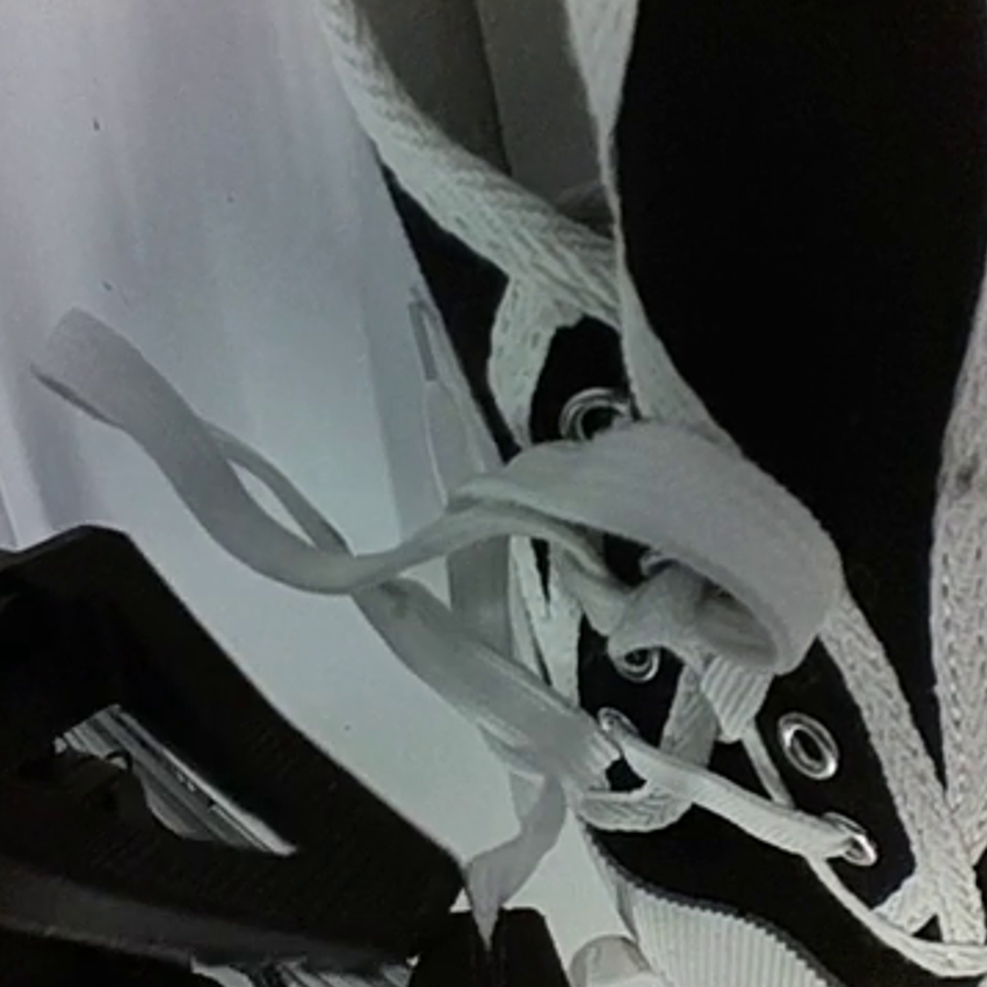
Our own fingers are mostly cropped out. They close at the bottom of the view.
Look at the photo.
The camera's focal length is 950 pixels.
Of the shoe at (828, 9) and the white sole at (734, 974), which do my fingertips lie closer to? The white sole.
